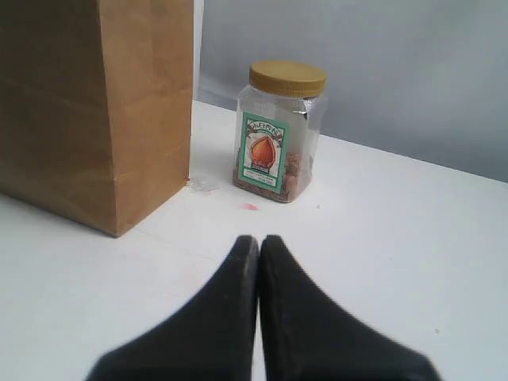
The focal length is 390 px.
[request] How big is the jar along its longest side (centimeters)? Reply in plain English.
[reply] The true length of the jar, not its pixel size, is 17.5 cm.
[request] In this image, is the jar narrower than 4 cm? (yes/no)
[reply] no
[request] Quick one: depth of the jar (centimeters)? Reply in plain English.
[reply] The range from the camera to the jar is 44.7 cm.
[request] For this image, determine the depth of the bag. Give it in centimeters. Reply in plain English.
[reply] The camera's distance to the bag comes out to 33.3 cm.
